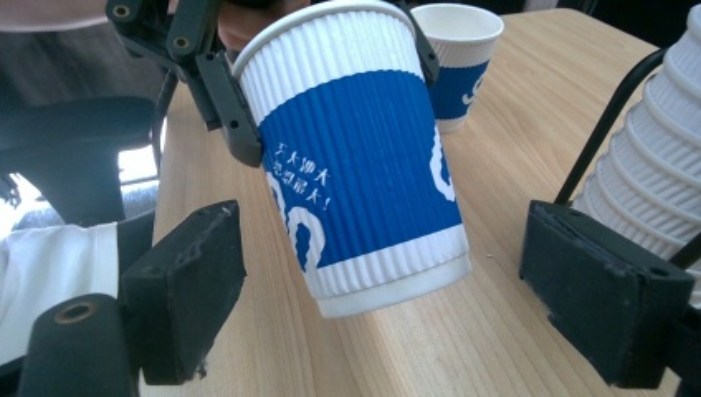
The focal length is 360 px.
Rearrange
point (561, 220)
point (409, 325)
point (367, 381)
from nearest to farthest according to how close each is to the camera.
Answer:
point (561, 220) < point (367, 381) < point (409, 325)

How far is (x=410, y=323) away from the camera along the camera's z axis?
0.677 feet

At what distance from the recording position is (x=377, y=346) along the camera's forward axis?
0.198 m

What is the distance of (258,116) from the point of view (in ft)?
0.393

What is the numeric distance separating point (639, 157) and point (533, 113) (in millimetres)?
217

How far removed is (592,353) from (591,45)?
1.727ft

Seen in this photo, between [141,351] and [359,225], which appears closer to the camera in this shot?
[141,351]

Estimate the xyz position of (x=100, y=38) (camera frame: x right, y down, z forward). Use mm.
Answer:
(-662, -422, 946)

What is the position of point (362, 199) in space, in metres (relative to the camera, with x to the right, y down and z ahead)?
(0.004, 0.000, 0.106)

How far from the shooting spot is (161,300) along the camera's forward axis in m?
0.062

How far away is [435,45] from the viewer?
271 mm

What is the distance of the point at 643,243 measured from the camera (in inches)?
6.41

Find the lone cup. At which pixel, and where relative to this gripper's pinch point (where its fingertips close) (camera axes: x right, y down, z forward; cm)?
[458,62], offset (7.6, -11.2, 16.5)

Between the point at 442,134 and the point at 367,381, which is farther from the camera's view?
the point at 442,134

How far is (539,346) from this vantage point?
19.6 cm

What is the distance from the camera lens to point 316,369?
0.622 feet

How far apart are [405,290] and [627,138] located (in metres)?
0.139
